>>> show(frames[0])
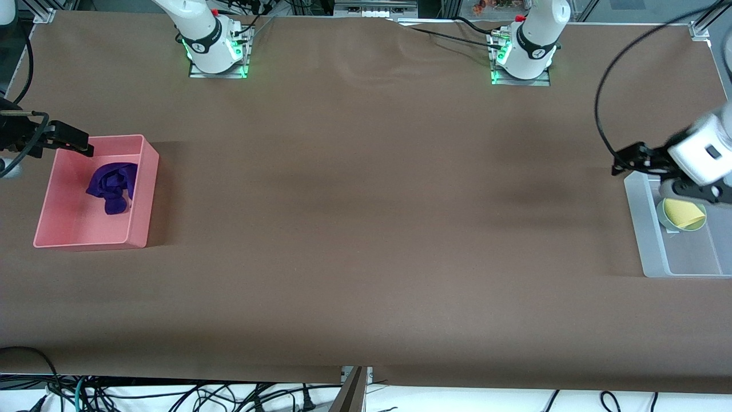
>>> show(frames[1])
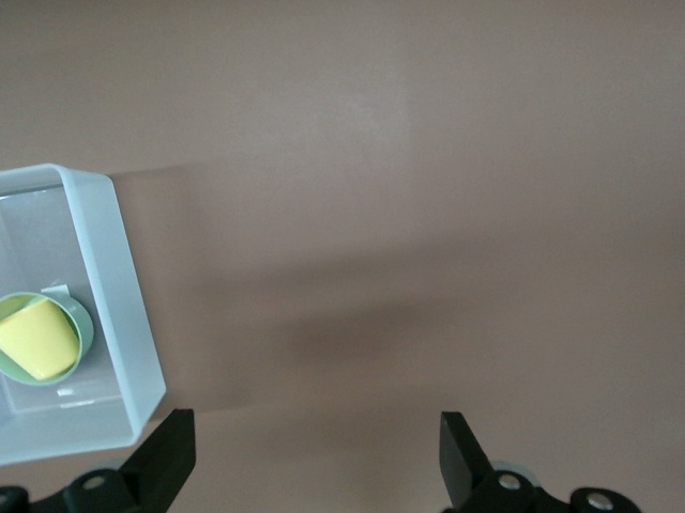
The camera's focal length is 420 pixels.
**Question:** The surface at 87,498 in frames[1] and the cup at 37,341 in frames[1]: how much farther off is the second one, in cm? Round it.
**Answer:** 39 cm

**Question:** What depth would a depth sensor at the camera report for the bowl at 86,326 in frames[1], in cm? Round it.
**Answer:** 53 cm

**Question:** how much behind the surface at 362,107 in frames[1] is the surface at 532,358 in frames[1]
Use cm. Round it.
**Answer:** 7 cm

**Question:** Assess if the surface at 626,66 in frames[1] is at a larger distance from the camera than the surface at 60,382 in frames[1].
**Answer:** no

